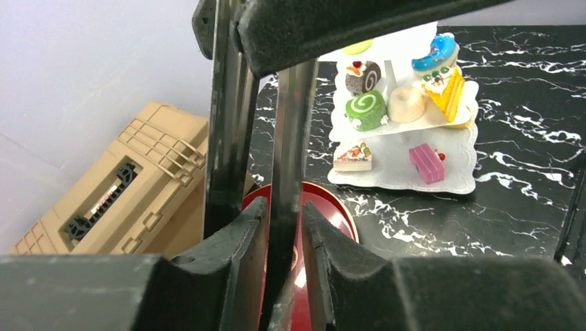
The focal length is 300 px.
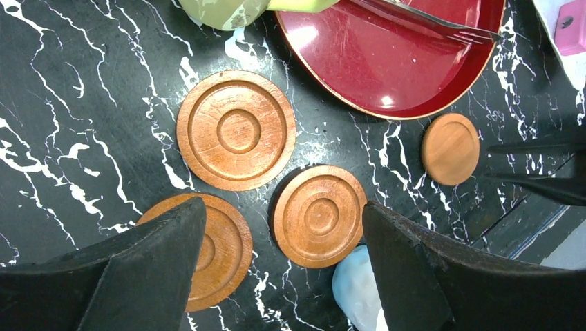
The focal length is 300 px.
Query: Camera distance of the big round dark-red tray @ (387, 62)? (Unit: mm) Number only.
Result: 327
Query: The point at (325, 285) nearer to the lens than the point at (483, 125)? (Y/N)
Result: Y
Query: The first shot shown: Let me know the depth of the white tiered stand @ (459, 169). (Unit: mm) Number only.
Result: 488
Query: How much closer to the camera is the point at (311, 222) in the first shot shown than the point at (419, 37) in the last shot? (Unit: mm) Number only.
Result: 230
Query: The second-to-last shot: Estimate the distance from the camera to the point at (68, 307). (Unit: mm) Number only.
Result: 30
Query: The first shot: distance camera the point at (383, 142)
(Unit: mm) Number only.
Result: 589
